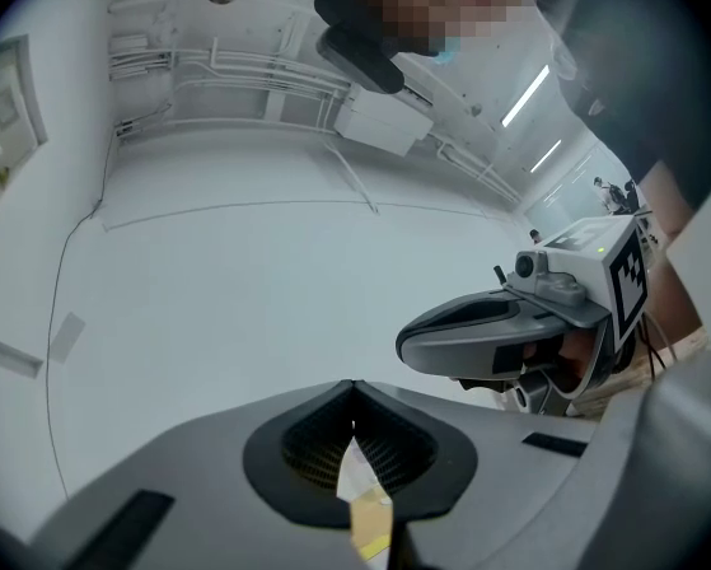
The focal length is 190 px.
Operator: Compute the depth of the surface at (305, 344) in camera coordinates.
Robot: Approx. 0.710 metres.
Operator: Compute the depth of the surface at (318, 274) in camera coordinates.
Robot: Approx. 0.899 metres.
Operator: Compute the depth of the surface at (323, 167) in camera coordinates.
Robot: Approx. 1.449 metres.
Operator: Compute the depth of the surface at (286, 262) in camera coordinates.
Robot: Approx. 0.859 metres.
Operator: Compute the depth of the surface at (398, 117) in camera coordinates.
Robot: Approx. 1.517 metres.
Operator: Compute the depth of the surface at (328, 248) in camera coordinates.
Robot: Approx. 1.007 metres.
